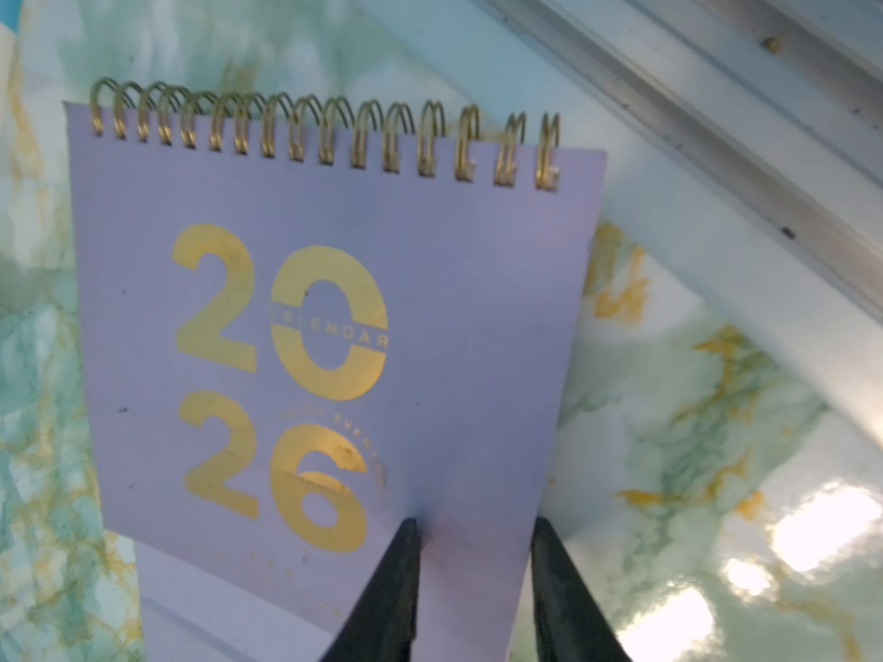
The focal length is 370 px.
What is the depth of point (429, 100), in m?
0.087
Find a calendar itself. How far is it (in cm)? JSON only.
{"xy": [334, 263], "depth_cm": 8.7}
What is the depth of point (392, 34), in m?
0.089
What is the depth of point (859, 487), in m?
0.073
